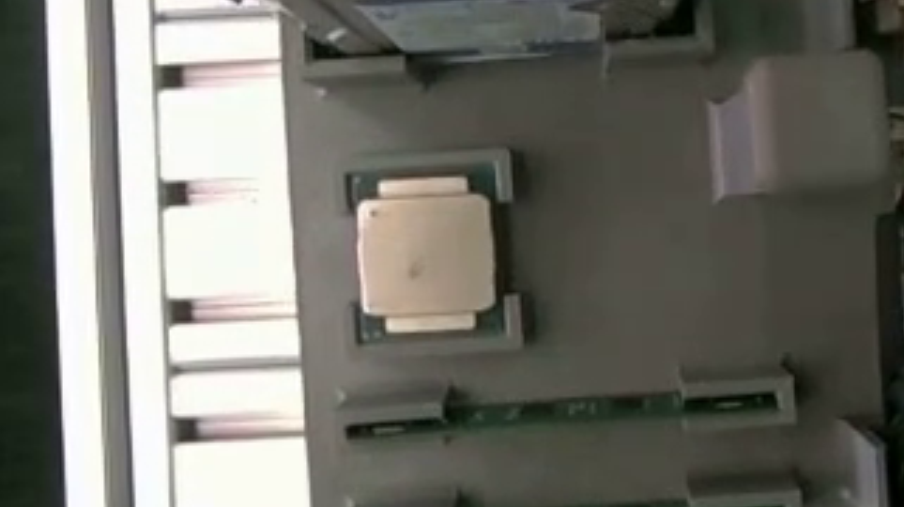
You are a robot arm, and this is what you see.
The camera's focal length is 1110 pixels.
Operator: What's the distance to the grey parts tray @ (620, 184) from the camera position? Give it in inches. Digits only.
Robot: 14.6
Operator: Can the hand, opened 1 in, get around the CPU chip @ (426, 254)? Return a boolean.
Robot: False
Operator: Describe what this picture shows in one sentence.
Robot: A computer processor with a metal top sits in a grey holder on a grey panel, with a thin green circuit stick in another holder below it and a bright white slatted structure to the left.
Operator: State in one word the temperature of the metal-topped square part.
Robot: Unknown
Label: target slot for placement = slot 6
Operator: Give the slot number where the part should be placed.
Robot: Slot 6
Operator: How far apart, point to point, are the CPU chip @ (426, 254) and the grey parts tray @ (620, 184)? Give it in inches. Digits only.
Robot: 2.7
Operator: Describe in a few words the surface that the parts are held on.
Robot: A flat grey panel with raised holders
